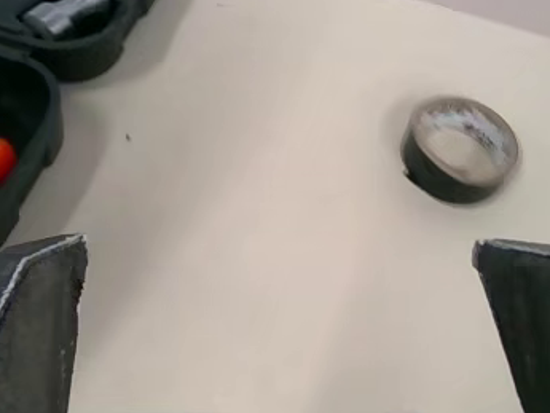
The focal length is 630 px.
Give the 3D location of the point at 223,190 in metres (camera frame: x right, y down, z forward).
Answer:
(-0.023, -0.007, 0.284)

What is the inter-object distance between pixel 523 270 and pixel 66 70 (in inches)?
10.01

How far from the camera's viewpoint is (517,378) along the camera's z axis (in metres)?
0.094

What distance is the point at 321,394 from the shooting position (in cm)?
23.6

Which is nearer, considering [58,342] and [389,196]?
[58,342]

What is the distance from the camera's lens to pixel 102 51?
0.974ft

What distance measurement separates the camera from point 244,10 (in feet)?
1.160

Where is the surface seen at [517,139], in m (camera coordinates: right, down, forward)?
(0.121, -0.033, 0.324)

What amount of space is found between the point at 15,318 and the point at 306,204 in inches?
8.76

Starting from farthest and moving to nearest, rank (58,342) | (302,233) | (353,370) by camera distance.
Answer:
(302,233), (353,370), (58,342)

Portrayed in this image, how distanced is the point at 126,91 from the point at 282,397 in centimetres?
16.6

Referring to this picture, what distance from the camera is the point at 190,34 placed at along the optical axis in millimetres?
338

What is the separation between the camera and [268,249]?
0.270m

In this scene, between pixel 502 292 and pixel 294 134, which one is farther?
pixel 294 134

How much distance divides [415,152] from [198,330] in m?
0.129

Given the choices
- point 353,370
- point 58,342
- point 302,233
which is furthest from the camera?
point 302,233

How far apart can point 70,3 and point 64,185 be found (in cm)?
9.4

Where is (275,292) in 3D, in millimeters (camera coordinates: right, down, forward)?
(0, 35, 259)

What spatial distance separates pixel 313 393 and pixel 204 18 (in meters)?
0.210

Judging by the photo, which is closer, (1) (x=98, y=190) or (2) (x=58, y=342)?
(2) (x=58, y=342)

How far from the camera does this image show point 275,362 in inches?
9.49

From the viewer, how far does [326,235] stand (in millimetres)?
278

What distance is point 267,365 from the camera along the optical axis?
0.240 m
